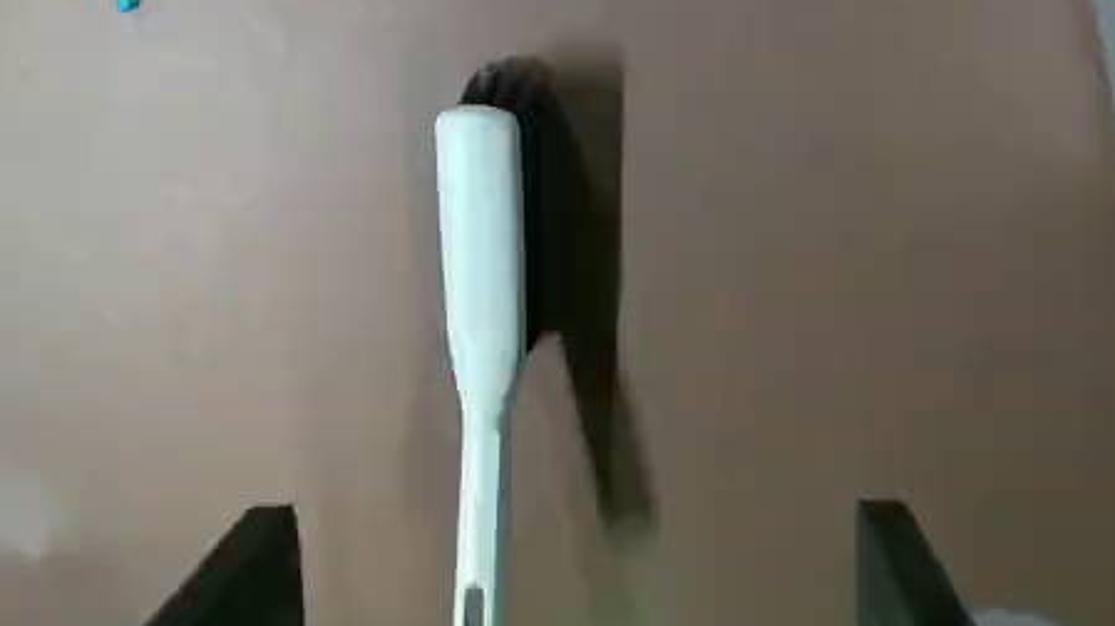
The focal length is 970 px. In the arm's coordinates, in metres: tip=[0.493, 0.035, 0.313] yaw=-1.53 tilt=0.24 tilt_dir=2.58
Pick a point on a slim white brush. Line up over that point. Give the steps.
Slim white brush: at (478, 135)
Spot straight below the gripper: (713, 87)
Gap right in the picture ≈ -0.099 m
Gap up in the picture ≈ -0.011 m
Picture right, in the arm's axes = (cos(yaw), sin(yaw)) = (cos(-1.53), sin(-1.53)) = (0.041, -0.999)
Picture up, in the arm's axes = (-sin(yaw), cos(yaw)) = (0.999, 0.041)
Move = gap right × picture right + gap up × picture up = -0.099 × (0.041, -0.999) + (-0.011) × (0.999, 0.041) = (-0.015, 0.098) m
New position = tip + move = (0.493, 0.035) + (-0.015, 0.098) = (0.478, 0.133) m
Distance to move = √((-0.015)² + 0.098²) = 0.099 m
Lined up before moving (within 0.02 m)? 0.099 ≥ 0.02, so no
